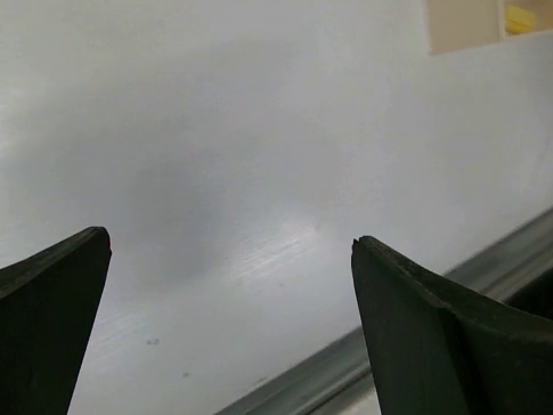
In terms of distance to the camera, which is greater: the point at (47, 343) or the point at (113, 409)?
The point at (113, 409), by depth.
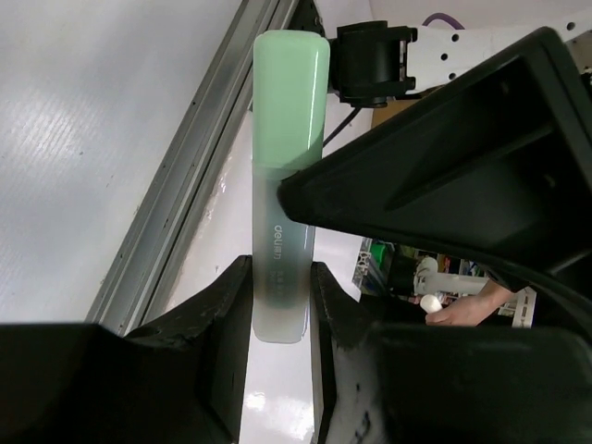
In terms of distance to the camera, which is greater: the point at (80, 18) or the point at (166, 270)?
The point at (166, 270), by depth.
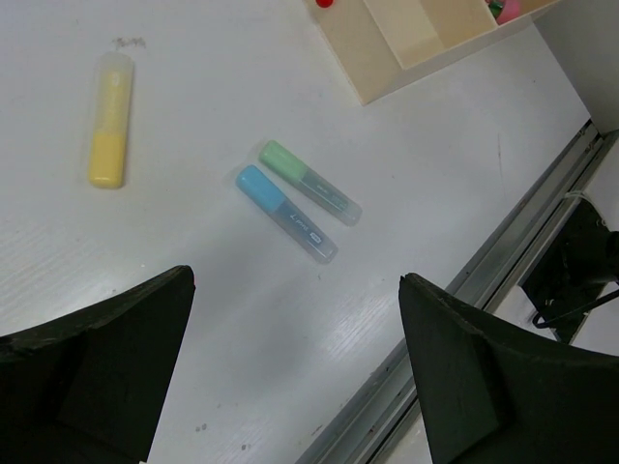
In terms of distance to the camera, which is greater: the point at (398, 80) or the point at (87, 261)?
The point at (398, 80), by depth.
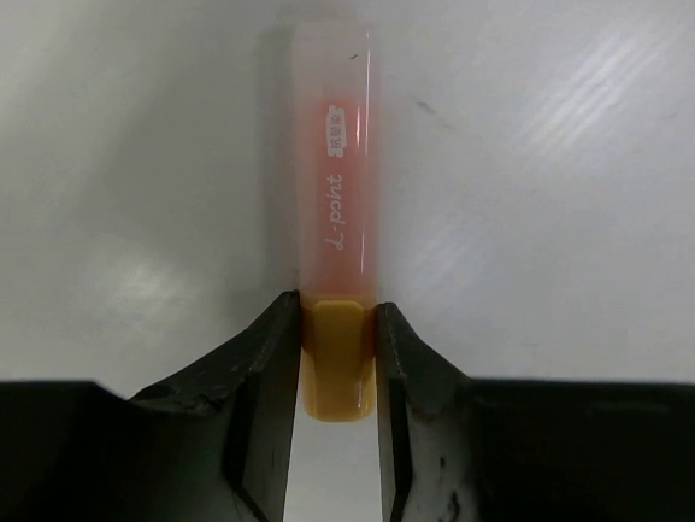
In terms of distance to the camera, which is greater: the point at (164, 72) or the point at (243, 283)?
The point at (243, 283), by depth.
